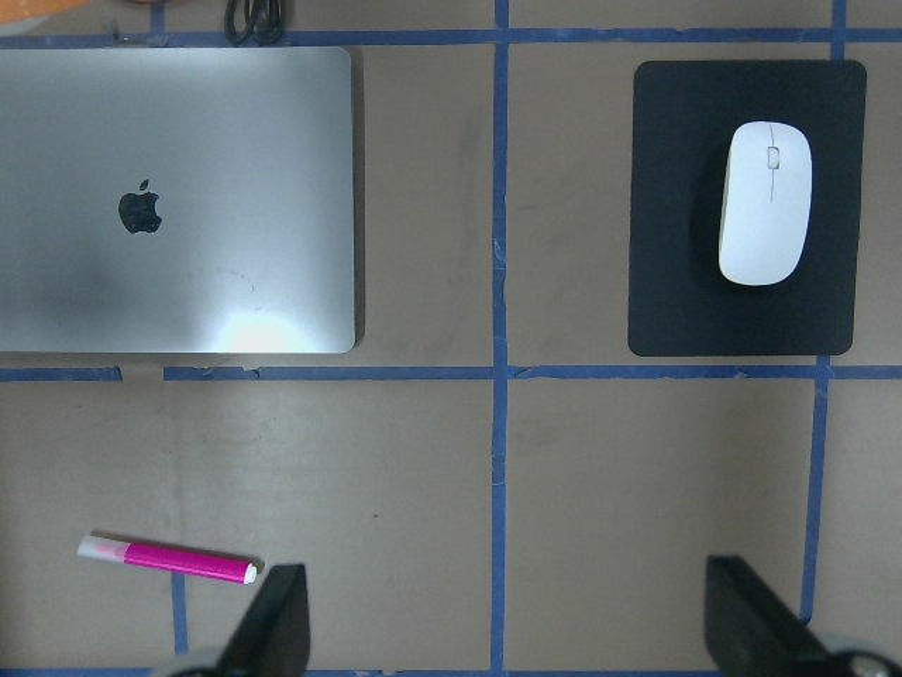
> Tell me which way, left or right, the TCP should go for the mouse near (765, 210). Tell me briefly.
Looks like right.
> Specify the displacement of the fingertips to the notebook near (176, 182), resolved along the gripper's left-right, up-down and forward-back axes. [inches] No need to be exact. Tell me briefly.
8 inches left, 5 inches up and 12 inches forward, gripper frame.
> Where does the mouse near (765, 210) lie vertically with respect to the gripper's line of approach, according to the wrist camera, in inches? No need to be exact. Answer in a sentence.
The mouse near (765, 210) is 4 inches up.
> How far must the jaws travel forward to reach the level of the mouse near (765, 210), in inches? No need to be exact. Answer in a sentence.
The mouse near (765, 210) is 12 inches ahead.
